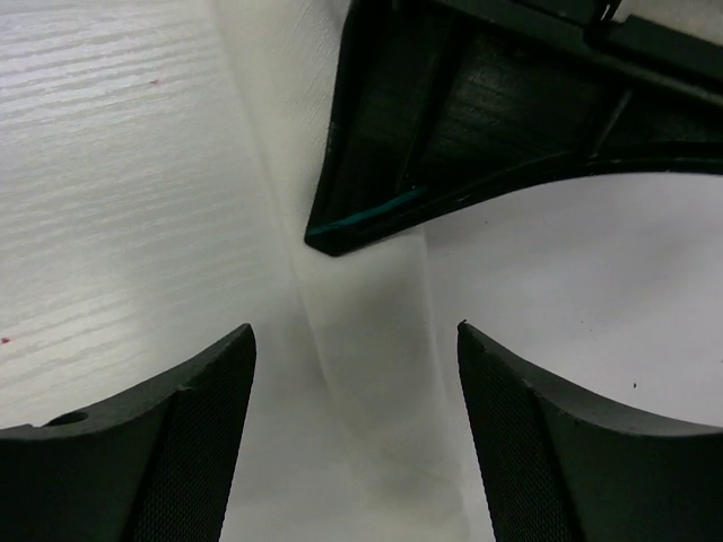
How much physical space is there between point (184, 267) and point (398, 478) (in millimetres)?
129

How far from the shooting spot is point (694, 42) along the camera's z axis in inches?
2.99

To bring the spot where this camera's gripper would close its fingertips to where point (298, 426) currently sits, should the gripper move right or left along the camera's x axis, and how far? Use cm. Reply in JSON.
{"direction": "left", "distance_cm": 2.2}

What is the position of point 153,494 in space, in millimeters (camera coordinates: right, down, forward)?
(-37, 40, 78)

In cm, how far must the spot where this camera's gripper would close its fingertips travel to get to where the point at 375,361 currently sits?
3.9

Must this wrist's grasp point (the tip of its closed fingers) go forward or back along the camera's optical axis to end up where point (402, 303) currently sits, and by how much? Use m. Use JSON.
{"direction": "forward", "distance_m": 0.034}

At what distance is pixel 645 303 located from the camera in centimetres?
23.1

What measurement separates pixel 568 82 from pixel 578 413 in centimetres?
6.6

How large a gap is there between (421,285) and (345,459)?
0.080 meters

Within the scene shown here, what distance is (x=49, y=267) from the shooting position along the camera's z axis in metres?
0.143

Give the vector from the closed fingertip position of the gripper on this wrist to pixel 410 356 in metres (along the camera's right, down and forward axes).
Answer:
(0.024, 0.015, 0.039)

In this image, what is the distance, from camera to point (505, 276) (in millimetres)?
200

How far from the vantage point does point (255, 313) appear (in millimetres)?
166

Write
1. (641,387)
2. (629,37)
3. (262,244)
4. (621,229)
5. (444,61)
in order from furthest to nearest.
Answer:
(641,387)
(621,229)
(262,244)
(444,61)
(629,37)

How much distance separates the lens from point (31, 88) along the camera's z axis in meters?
0.134

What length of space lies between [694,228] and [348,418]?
20.9cm

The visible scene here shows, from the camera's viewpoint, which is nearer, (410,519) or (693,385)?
(410,519)

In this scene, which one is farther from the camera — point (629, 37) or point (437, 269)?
point (437, 269)

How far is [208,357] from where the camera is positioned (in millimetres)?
115

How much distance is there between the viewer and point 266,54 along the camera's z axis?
0.153 m

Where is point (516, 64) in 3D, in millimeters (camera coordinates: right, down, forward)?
(34, -45, 94)

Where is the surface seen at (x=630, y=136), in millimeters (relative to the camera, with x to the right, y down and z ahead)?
(56, -28, 90)

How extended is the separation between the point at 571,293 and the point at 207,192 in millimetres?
171

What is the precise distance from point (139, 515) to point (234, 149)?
4.63 inches

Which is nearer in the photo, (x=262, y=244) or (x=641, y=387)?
(x=262, y=244)

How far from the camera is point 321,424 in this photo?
0.181 meters

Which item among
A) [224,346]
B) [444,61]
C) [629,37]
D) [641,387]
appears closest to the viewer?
[629,37]
